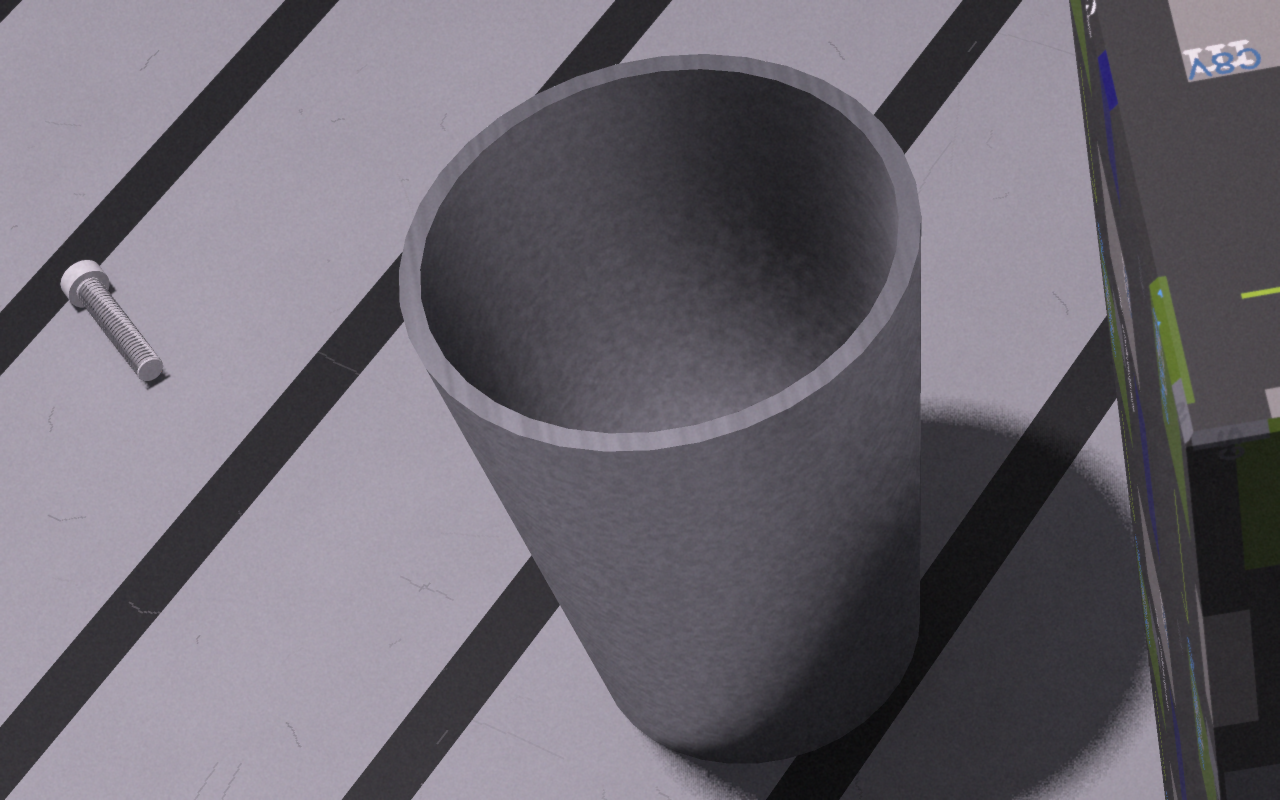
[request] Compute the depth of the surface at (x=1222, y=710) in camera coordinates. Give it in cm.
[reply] 30.9 centimeters
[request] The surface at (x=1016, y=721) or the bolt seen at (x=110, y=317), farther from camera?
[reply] The bolt seen at (x=110, y=317)
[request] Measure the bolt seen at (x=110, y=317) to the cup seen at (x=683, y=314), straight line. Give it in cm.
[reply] 12.3 centimeters
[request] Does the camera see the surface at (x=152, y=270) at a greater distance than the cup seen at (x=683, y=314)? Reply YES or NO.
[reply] YES
